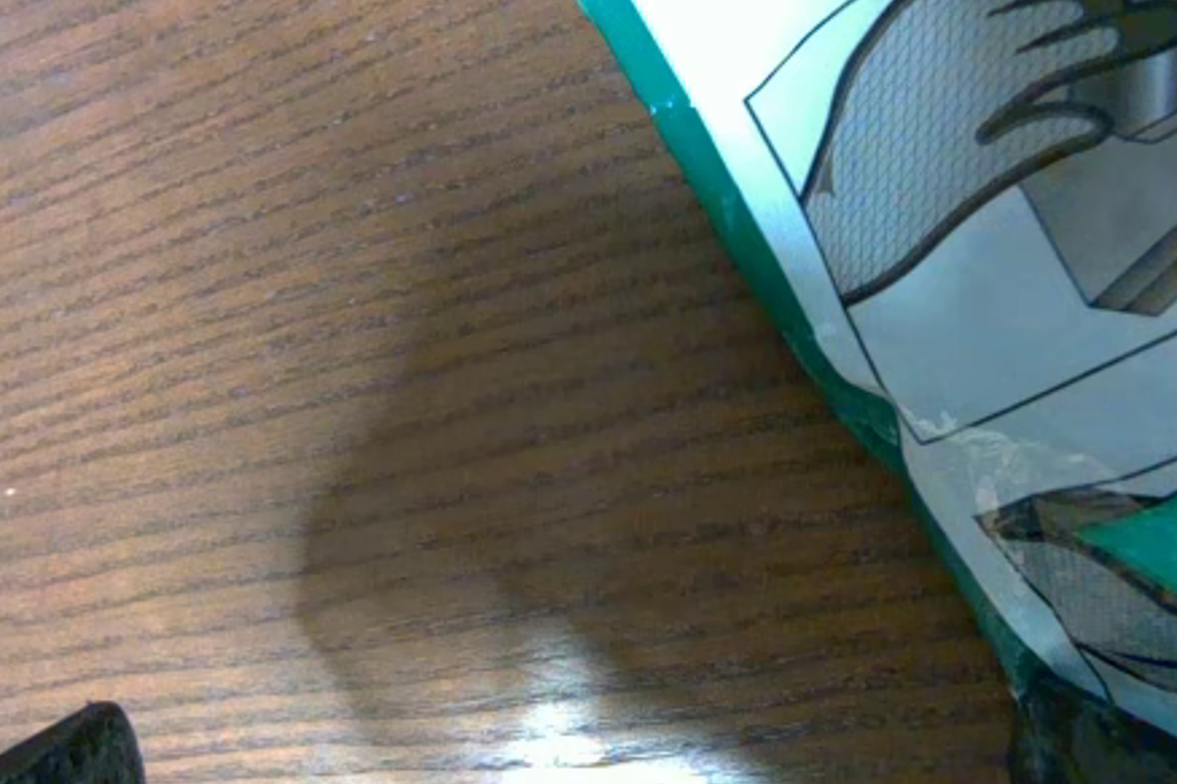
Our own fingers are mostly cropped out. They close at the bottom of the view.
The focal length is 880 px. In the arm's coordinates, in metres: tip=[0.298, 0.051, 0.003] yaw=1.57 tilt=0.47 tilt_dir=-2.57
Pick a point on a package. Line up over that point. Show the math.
Package: pixel (1060, 178)
Going straight down, the gripper lands at: (590, 725)
Offset right in the picture ≈ 0.046 m
Offset up in the picture ≈ 0.058 m
Picture right, in the arm's axes = (cos(yaw), sin(yaw)) = (cos(1.57), sin(1.57)) = (0.001, 1.000)
Picture up, in the arm's axes = (-sin(yaw), cos(yaw)) = (-1.000, 0.001)
Move = offset right · picture right + offset up · picture up = 0.046 · (0.001, 1.000) + 0.058 · (-1.000, 0.001) = (-0.058, 0.046) m
Goal = tip + move = (0.298, 0.051) + (-0.058, 0.046) = (0.240, 0.097) m
Distance to move = √((-0.058)² + 0.046²) = 0.074 m
Lined up before the move (within 0.02 m)? 0.074 ≥ 0.02, so no
